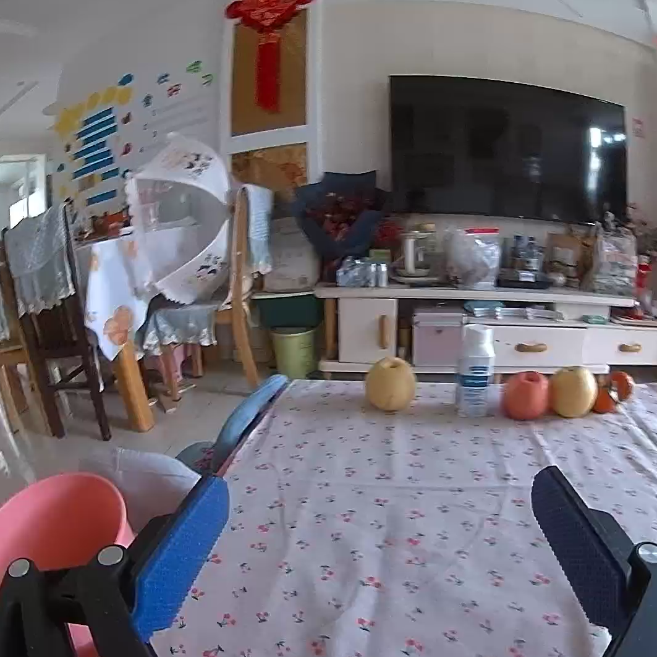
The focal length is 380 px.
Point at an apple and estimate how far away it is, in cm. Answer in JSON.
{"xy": [526, 395], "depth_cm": 52.3}
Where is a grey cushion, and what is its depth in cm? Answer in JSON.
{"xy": [151, 478], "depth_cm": 41.6}
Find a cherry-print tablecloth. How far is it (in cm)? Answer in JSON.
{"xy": [416, 490], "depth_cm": 41.4}
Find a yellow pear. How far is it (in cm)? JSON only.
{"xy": [390, 385], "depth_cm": 56.4}
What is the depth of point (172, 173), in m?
1.073
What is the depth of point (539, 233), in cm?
165.5
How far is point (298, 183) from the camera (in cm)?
166.4
